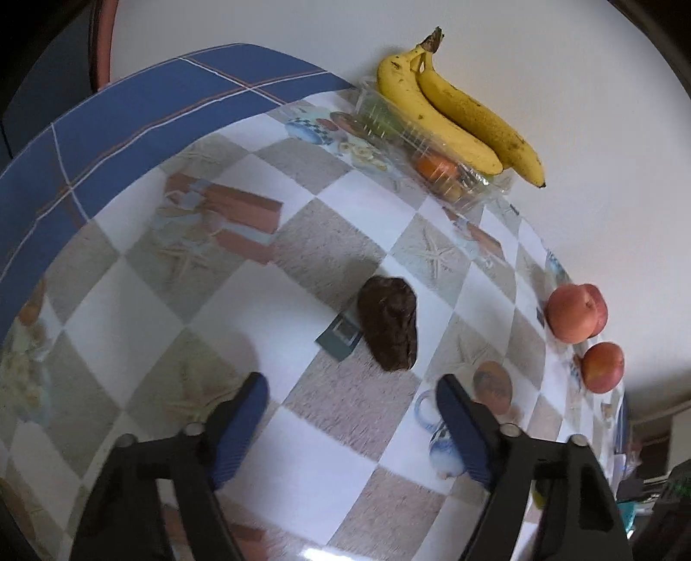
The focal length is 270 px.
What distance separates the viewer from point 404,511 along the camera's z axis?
12.9 centimetres

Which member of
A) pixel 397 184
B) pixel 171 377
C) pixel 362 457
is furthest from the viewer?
pixel 397 184

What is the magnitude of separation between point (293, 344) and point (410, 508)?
0.13 meters

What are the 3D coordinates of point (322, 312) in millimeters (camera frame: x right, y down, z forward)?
(-16, 5, 157)

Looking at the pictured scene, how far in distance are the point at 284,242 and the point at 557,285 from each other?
1.253 feet

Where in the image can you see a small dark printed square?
(338,336)

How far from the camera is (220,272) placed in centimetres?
14.1

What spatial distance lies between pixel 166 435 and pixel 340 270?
0.474 feet

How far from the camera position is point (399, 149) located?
240mm

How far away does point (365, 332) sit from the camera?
0.15 m

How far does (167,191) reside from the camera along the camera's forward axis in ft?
0.47

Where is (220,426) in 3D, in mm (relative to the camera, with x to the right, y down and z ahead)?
(-40, 38, 69)

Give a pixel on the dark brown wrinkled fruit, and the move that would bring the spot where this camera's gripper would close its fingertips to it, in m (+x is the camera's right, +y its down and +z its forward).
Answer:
(388,328), offset (0.021, -0.022, 0.010)

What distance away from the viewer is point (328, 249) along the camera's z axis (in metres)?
0.17

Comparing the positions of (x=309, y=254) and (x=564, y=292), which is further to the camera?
(x=564, y=292)

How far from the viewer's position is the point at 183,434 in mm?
62

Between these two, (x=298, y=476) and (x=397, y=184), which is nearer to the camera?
(x=298, y=476)

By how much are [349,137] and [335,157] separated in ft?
0.16

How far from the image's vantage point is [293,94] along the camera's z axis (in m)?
0.24
